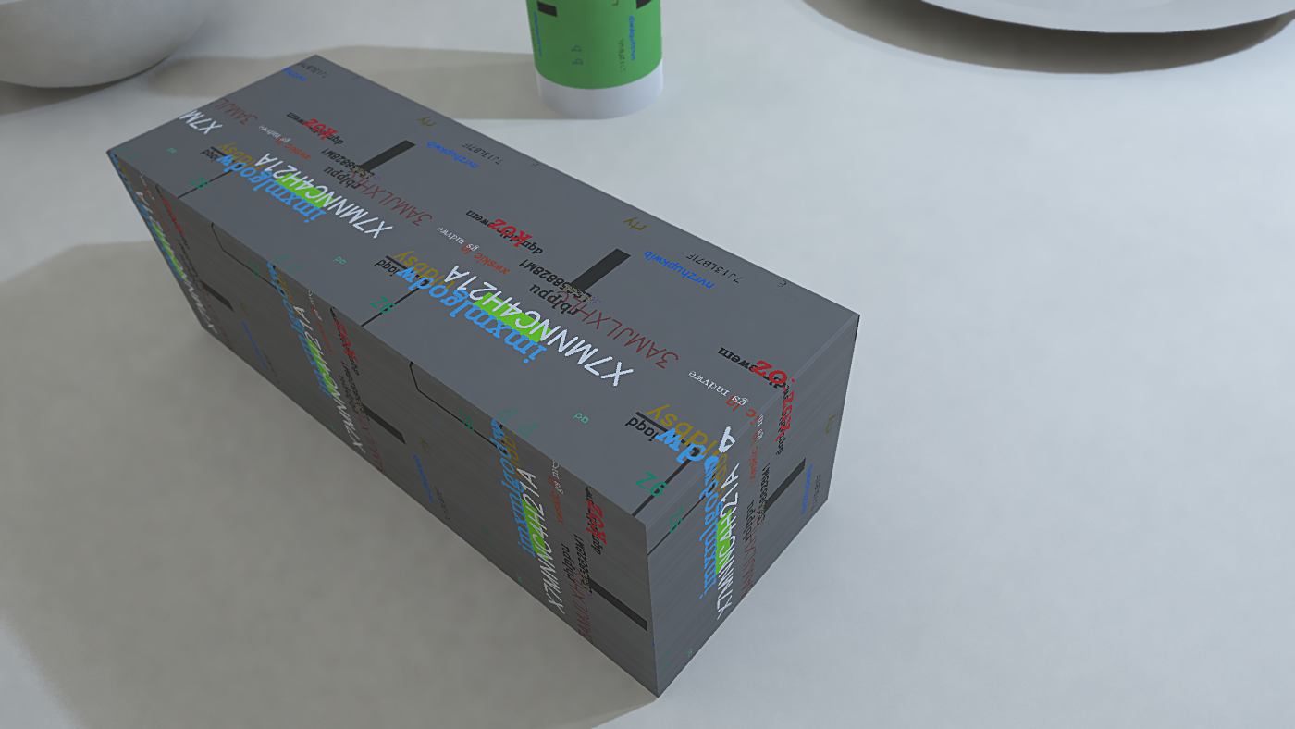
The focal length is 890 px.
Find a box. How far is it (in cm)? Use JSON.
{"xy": [509, 347], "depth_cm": 19.5}
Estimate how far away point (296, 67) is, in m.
0.290
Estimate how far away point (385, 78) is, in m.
0.433
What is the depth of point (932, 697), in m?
0.210
